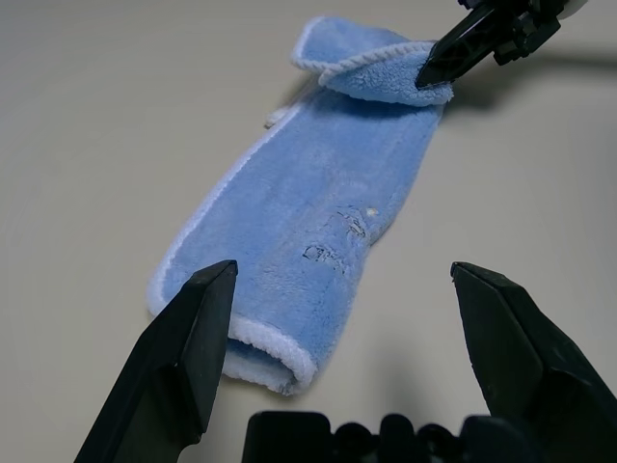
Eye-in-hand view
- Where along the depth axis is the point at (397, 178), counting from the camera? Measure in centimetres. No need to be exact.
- About 22 cm from the camera.
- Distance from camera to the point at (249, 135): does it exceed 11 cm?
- yes
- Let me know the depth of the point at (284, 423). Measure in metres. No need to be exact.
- The depth is 0.06 m.
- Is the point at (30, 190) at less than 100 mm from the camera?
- no
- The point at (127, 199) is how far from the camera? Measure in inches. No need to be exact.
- Looks like 9 in.
